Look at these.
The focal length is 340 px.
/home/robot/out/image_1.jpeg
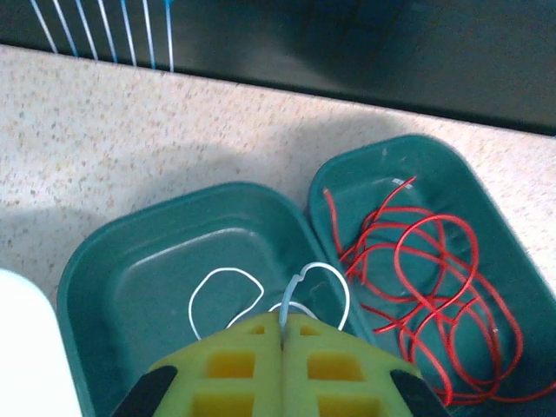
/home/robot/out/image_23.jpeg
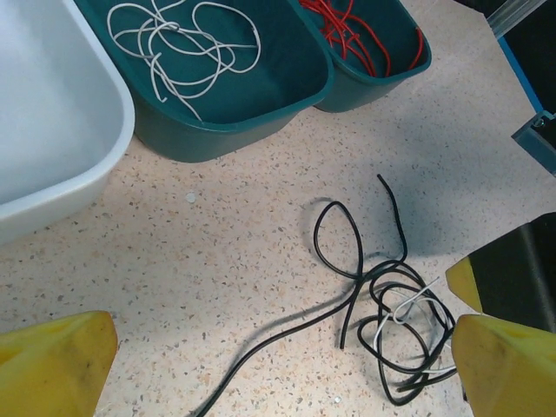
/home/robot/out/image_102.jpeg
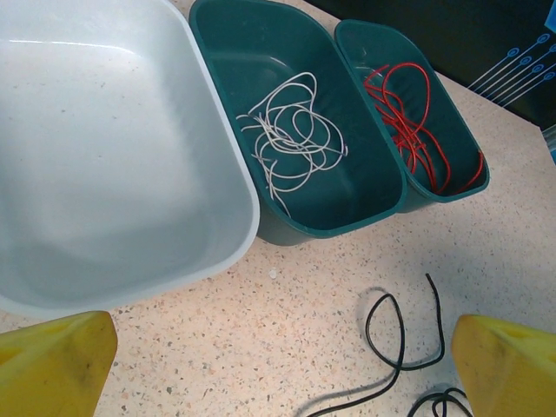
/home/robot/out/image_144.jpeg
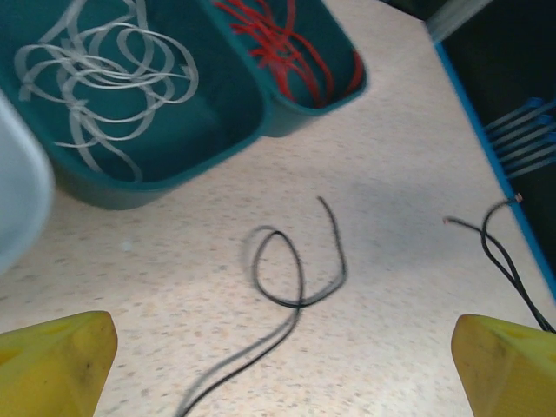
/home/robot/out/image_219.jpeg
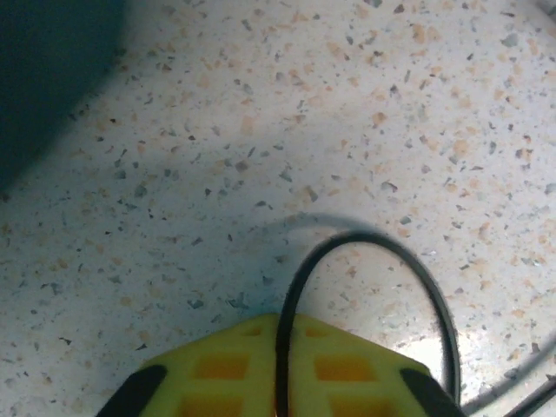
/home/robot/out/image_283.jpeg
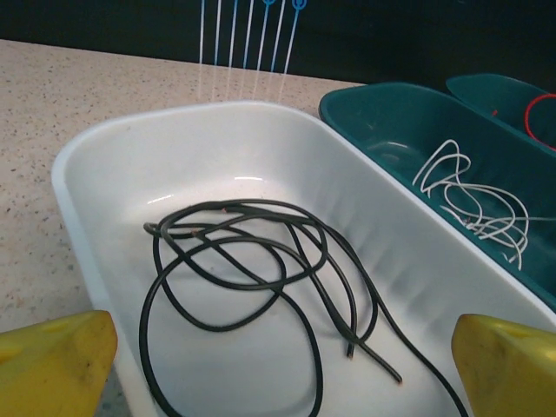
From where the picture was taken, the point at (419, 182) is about 313 mm away.
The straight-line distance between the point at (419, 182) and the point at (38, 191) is 305 mm.
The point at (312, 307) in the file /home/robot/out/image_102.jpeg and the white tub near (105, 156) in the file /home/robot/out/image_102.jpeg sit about 211 mm from each other.
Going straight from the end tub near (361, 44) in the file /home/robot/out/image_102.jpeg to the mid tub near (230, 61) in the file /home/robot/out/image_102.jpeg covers 188 mm.
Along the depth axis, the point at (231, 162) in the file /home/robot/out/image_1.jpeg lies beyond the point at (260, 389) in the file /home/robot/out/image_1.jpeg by 267 mm.
